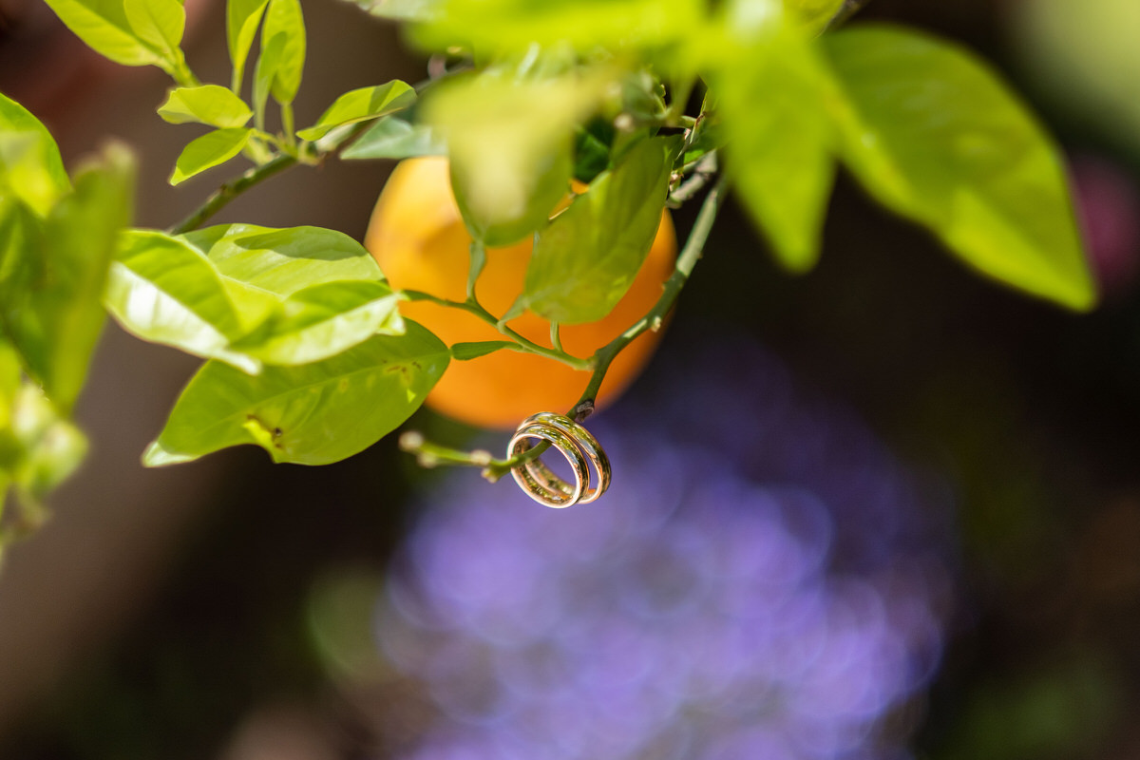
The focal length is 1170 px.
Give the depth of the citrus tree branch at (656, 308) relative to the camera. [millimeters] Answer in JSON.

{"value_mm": 246}

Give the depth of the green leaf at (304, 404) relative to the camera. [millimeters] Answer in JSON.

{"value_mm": 216}

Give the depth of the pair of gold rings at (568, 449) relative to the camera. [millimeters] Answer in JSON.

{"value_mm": 252}

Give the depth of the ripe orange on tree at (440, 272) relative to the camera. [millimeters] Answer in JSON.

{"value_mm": 311}

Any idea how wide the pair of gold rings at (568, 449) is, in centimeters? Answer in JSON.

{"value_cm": 2.3}

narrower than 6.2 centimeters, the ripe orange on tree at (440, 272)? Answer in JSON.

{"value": false}

